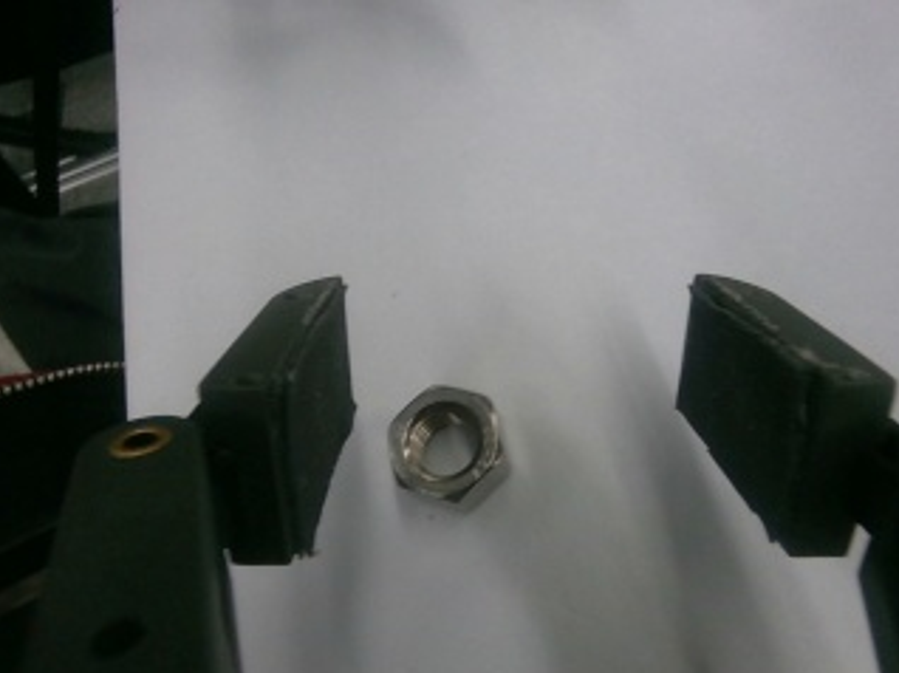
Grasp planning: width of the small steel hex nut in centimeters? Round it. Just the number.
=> 2
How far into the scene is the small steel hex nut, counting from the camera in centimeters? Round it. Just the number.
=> 12
